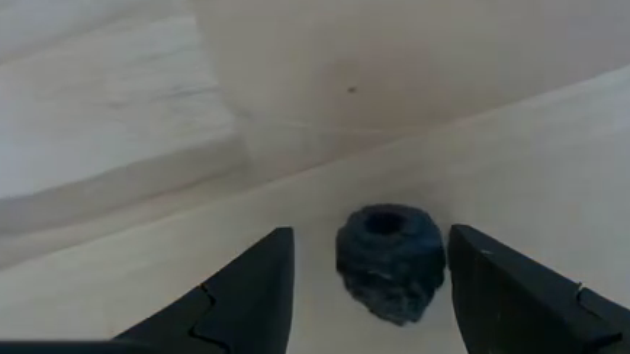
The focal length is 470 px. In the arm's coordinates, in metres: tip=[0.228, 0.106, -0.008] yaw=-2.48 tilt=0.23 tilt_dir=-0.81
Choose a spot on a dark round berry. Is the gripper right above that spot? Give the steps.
Dark round berry: at (388, 260)
Where the gripper would land: (359, 248)
Gap right in the picture ≈ 0.006 m
Gap up in the picture ≈ 0.001 m
Picture right, in the arm's axes = (cos(yaw), sin(yaw)) = (cos(-2.48), sin(-2.48)) = (-0.789, -0.614)
Picture up, in the arm's axes = (-sin(yaw), cos(yaw)) = (0.614, -0.789)
Move = gap right * picture right + gap up * picture up = 0.006 * (-0.789, -0.614) + 0.001 * (0.614, -0.789) = (-0.004, -0.004) m
Target = tip + move = (0.228, 0.106) + (-0.004, -0.004) = (0.224, 0.102) m
Distance to move = sqrt((-0.004)^2 + (-0.004)^2) = 0.006 m
Lined up (within 0.02 m)? 0.006 < 0.02, so yes
